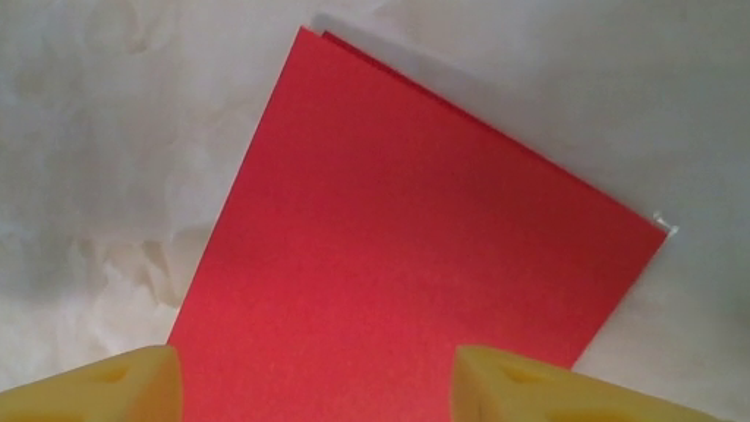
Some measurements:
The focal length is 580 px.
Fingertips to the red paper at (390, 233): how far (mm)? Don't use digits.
fifty-five millimetres
